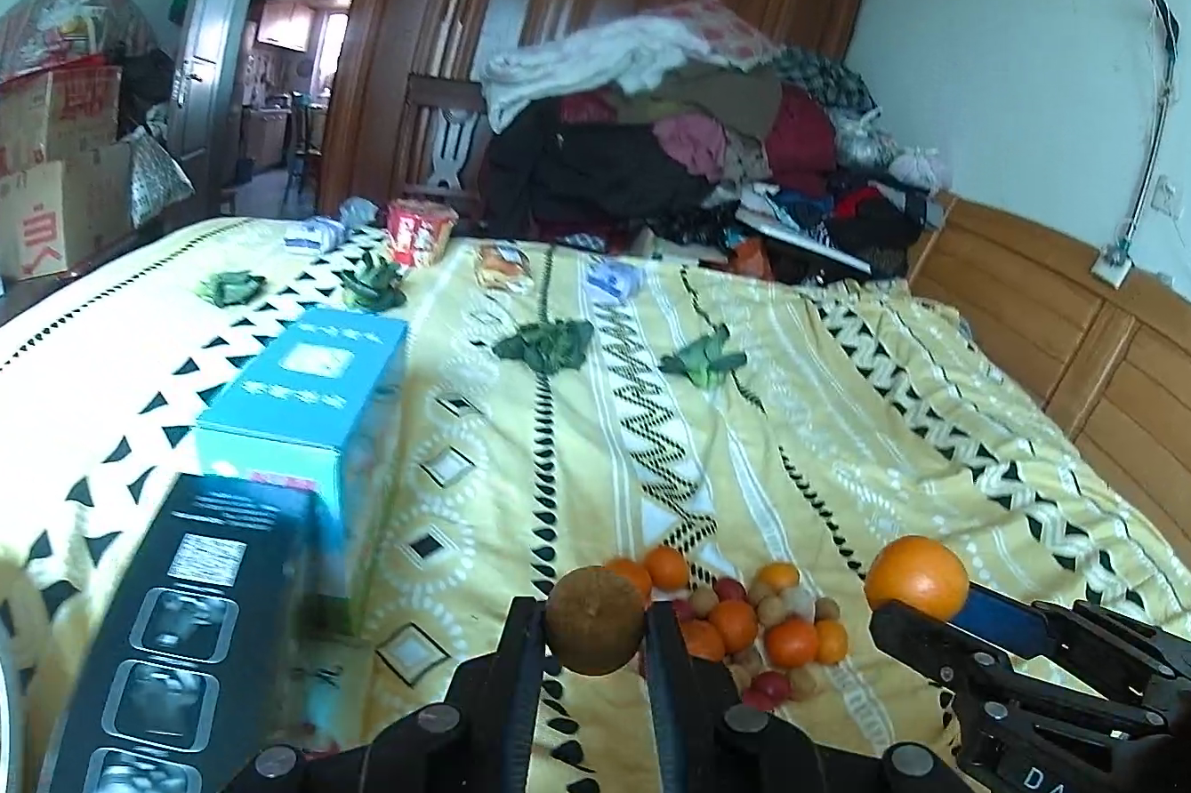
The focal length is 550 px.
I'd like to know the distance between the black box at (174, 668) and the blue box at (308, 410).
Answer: 14.7cm.
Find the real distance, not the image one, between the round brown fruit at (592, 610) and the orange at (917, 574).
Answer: 13.1cm.
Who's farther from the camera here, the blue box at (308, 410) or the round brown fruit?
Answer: The blue box.
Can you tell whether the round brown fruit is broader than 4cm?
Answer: No.
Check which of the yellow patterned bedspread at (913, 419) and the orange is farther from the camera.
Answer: The yellow patterned bedspread.
